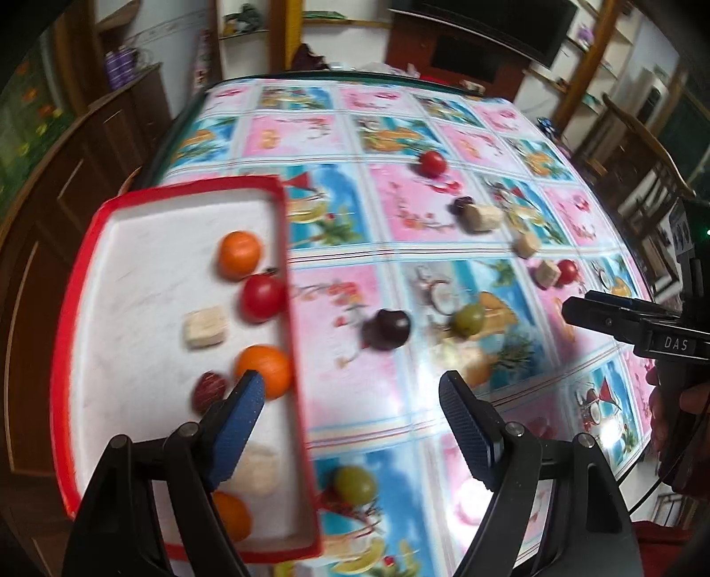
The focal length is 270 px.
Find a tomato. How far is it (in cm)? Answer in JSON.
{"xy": [262, 296], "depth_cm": 17.5}
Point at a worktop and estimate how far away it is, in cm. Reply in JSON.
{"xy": [399, 110], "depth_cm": 38.9}
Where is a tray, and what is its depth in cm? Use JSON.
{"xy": [159, 274], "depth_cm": 19.2}
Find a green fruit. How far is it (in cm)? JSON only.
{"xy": [468, 318], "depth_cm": 19.8}
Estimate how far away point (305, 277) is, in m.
0.22
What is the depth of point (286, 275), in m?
0.19
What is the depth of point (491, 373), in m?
0.20
